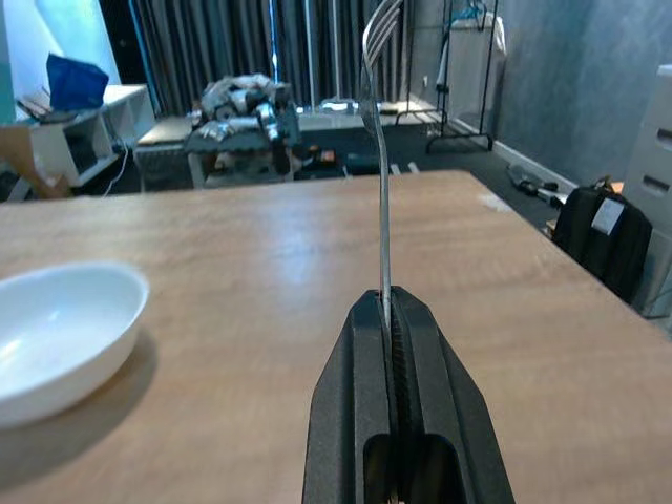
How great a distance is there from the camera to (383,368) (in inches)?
2.93

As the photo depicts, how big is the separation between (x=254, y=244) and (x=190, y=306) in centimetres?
12.4

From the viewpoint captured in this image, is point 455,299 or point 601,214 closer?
point 455,299

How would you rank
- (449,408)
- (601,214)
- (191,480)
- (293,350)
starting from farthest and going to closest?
(601,214) → (293,350) → (191,480) → (449,408)

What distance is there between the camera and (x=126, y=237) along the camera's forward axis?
505 millimetres

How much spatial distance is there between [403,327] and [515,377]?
0.23 m

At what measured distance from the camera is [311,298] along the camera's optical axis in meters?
0.37

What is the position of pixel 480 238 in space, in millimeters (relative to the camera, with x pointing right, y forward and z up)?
(157, 460, 8)

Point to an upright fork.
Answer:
(381, 138)

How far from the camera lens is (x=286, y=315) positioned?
1.146ft

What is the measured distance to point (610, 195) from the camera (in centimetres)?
126.4

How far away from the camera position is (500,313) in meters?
0.34

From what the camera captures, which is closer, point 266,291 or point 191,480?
point 191,480

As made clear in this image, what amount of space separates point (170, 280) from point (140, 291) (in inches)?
3.40

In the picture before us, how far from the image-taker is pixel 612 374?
0.28 m

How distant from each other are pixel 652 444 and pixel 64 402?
13.49 inches

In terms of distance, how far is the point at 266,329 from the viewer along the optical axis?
333 millimetres

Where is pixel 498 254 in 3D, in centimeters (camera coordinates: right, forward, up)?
(16.4, 42.7, -0.8)
